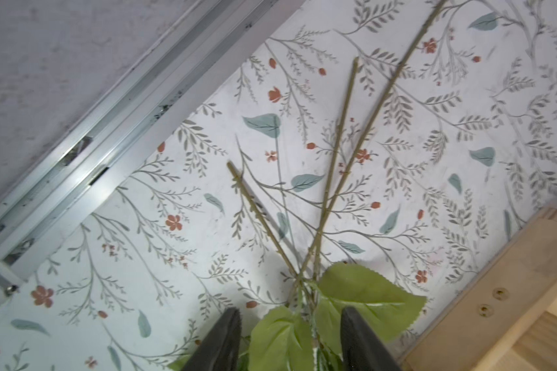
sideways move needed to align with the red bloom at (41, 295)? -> left by 21.9 cm
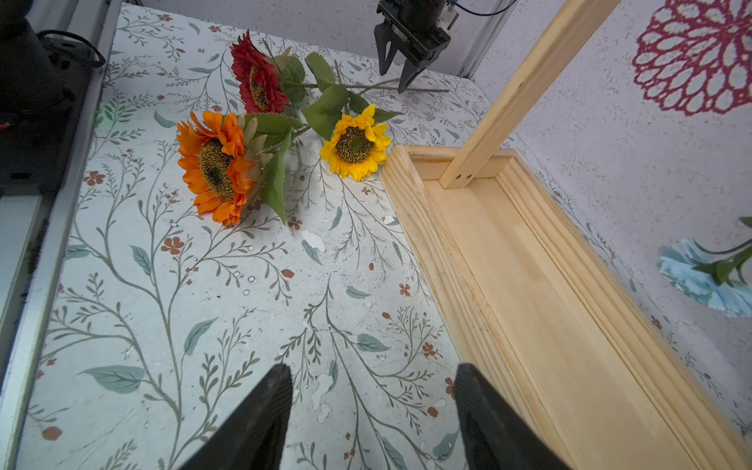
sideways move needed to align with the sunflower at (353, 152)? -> left by 2.7 cm
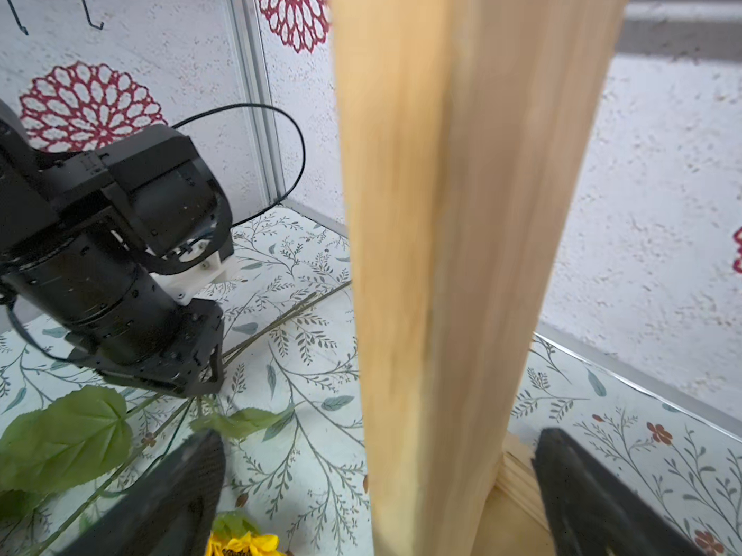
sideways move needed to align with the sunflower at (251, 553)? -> left by 8.4 cm
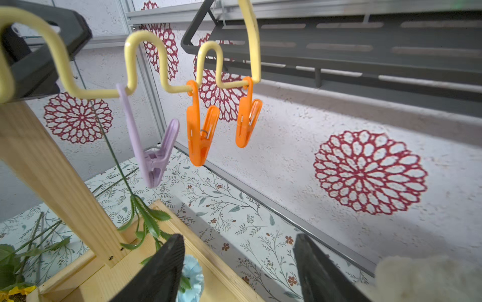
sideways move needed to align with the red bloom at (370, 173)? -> right by 23.8 cm
